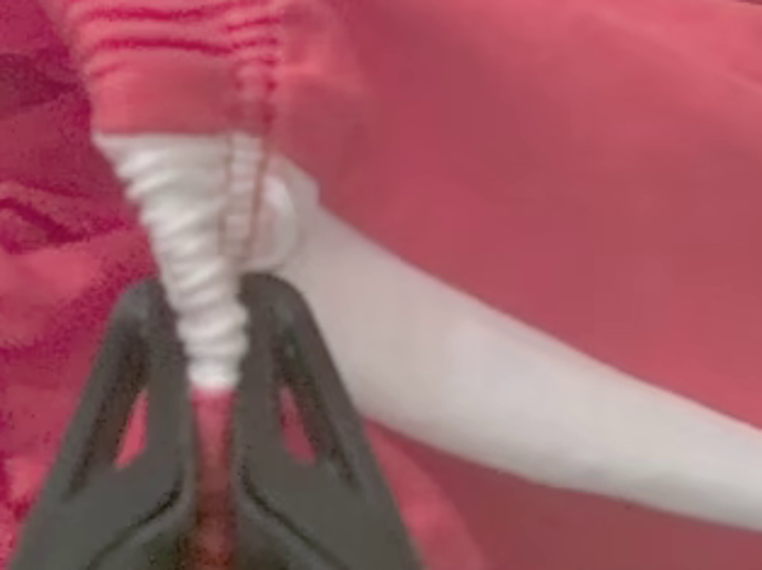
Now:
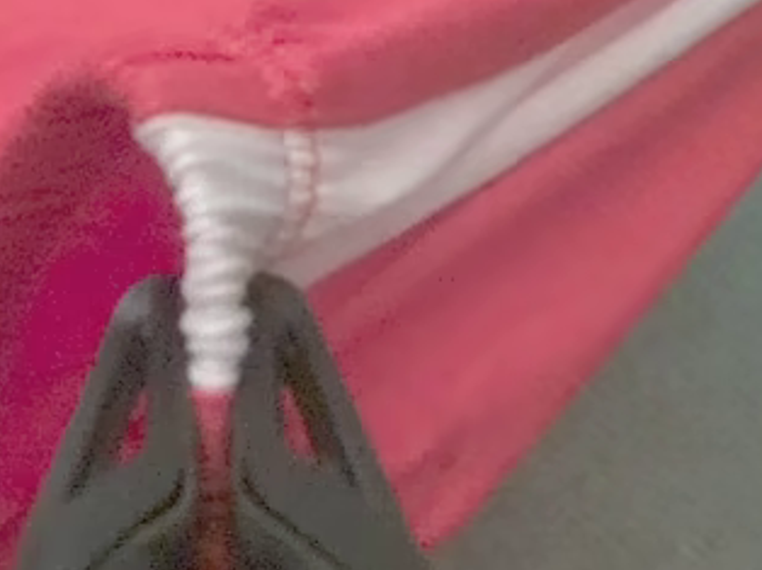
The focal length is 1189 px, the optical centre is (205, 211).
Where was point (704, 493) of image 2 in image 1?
out of view
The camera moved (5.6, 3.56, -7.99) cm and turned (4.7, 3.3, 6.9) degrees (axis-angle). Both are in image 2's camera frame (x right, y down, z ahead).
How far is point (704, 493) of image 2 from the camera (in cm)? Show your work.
Match in image 1: out of view, so can't triangulate
Estimated depth: about 26.5 cm
